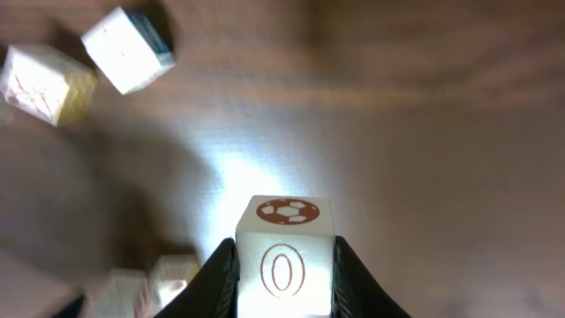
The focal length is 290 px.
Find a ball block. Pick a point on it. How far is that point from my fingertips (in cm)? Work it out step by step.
Where the fingertips would meet: at (279, 263), depth ≈ 9.5 cm
Ball block: at (285, 232), depth ≈ 8.7 cm
Ahead = object depth − fingertip depth = 8.7 − 9.5 = -0.8 cm
Right of the fingertips ≈ 0.2 cm
Down from the fingertips ≈ -1.2 cm
Straight-line distance = √(ahead² + right² + down²) = √((-0.8)² + 0.2² + (-1.2)²) = 1.5 cm
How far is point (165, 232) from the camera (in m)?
0.24
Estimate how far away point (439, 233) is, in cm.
24.0
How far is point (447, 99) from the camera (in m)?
0.20
